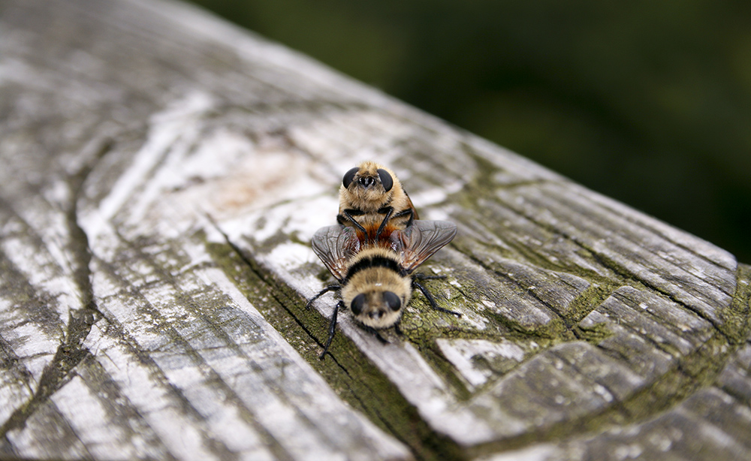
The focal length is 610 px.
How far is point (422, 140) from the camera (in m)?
0.075
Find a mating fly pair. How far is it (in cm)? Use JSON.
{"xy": [377, 250], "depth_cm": 5.9}
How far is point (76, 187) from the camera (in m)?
0.066
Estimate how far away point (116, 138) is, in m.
0.074
